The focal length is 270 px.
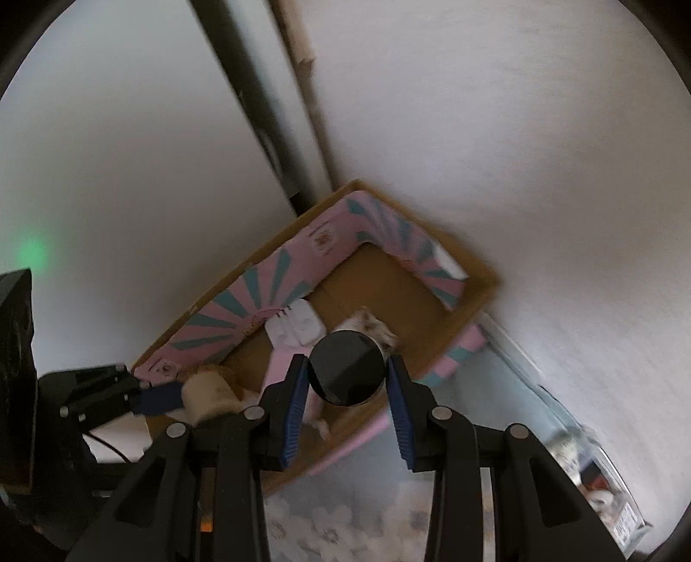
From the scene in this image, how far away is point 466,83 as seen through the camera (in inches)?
3.63

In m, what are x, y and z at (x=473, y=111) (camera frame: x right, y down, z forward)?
(0.069, -0.094, 0.103)

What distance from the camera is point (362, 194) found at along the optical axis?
0.24 metres

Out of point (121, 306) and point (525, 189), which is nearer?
point (525, 189)

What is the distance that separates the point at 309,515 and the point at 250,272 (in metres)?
0.26

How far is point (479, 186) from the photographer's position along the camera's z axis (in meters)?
0.14

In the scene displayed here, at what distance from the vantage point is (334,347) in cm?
11.7

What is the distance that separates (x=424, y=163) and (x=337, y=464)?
280mm

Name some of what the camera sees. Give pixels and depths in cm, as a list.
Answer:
- round black jar (348,368): 11.3 cm

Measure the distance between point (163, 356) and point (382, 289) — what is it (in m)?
0.25

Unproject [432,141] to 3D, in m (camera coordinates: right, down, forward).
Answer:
(0.059, -0.096, 0.145)

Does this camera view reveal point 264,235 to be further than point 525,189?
Yes

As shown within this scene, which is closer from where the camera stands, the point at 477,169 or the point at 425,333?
the point at 477,169

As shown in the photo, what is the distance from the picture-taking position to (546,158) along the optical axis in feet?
0.29

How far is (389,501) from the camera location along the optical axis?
0.20 metres

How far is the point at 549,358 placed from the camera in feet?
0.58

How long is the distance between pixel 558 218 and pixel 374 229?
0.20 m

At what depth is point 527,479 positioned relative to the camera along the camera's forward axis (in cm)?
4.3
